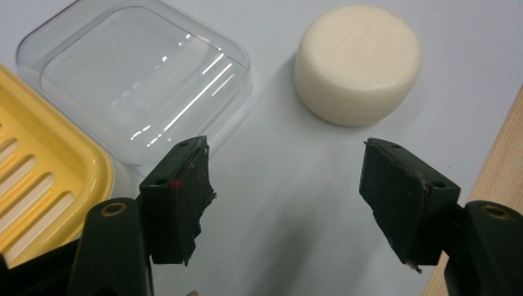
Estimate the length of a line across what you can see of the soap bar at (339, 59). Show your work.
Physical size ≈ 5.9 cm
Edges: (298, 46), (413, 84)
Size in the image = √((413 - 298)² + (84 - 46)²) = 121 px
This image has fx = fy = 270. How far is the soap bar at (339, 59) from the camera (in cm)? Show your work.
Distance = focal length · physical size / size in the image = 270 · 5.9 / 121 = 13.2 cm
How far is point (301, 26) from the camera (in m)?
0.190
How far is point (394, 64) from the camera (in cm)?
13.0
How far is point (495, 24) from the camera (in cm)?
18.4
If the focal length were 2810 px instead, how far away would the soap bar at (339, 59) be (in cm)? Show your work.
Distance = focal length · physical size / size in the image = 2810 · 5.9 / 121 = 137.0 cm
